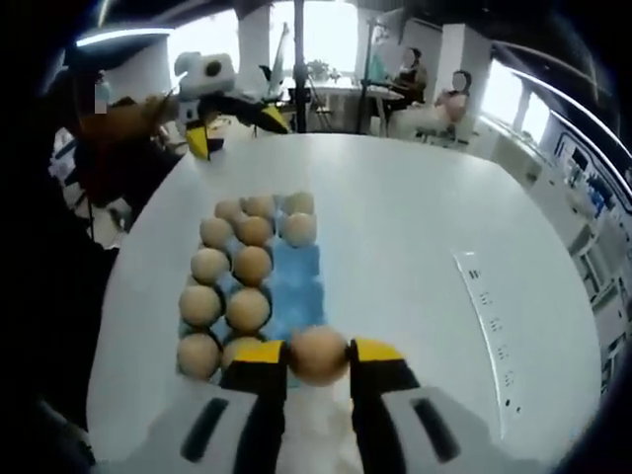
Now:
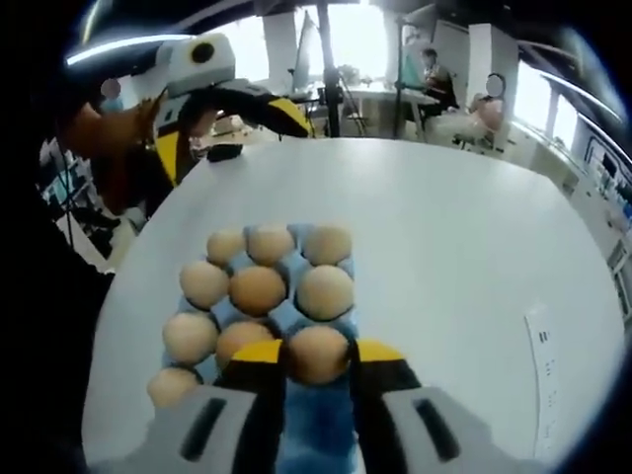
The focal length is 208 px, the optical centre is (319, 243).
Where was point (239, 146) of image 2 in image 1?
[220, 141]
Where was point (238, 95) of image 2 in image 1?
[236, 102]
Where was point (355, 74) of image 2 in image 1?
[324, 70]
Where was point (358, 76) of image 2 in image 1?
[327, 71]
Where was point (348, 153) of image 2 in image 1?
[312, 146]
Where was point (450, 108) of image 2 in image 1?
[415, 102]
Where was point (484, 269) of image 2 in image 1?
[416, 225]
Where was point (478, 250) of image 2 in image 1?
[412, 213]
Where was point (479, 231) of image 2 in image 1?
[415, 201]
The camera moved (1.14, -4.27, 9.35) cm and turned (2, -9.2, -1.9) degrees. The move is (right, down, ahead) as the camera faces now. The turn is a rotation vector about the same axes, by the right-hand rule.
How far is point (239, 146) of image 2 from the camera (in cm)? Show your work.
In image 1: (220, 141)
Lens distortion: too large to triangulate
Depth ≈ 43.7 cm
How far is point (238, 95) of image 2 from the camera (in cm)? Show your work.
In image 1: (236, 102)
Lens distortion: too large to triangulate
Depth ≈ 15.1 cm
